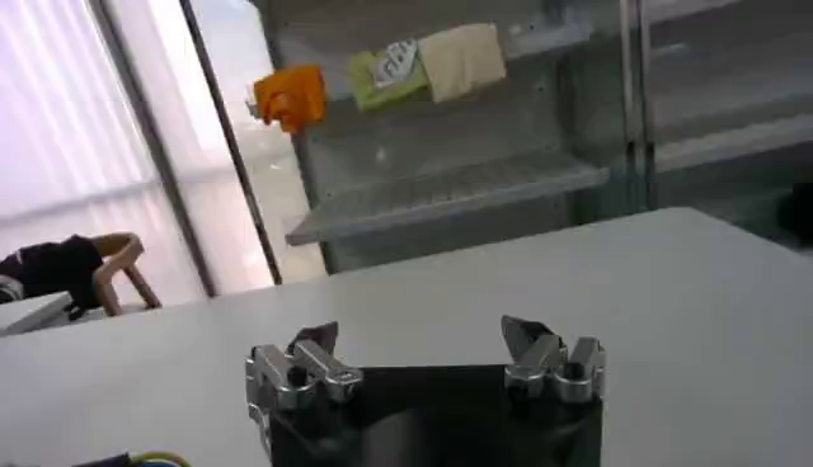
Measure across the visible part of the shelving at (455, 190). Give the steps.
Actual size ≈ 86.2 cm
Endpoints: (303, 222), (587, 164)
Size in pixels = √((587 − 303)² + (222 − 164)²) = 290 px
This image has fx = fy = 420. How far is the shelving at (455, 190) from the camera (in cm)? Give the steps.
Distance from the camera = focal length × actual size ÷ size in pixels = 420 × 86.2 ÷ 290 = 124.8 cm
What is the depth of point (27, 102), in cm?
178.6
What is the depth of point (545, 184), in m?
1.128
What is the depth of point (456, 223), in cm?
152.6
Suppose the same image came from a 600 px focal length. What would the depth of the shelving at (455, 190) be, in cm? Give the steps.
Distance from the camera = focal length × actual size ÷ size in pixels = 600 × 86.2 ÷ 290 = 178.3 cm
